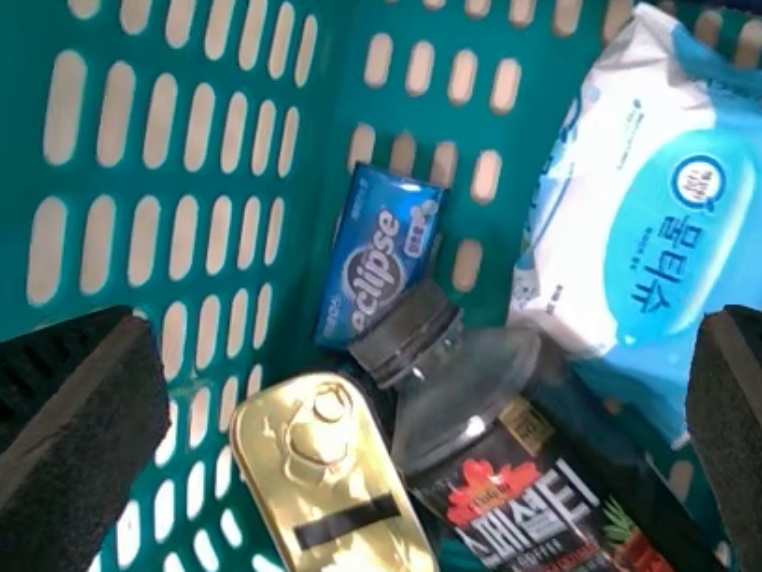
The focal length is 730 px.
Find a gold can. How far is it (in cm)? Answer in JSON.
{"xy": [305, 438], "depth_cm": 27.0}
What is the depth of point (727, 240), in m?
0.257
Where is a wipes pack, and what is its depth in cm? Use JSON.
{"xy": [688, 189], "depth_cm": 25.7}
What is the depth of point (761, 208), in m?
0.253
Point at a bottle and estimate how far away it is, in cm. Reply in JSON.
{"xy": [508, 451], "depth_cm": 23.7}
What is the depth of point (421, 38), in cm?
29.4
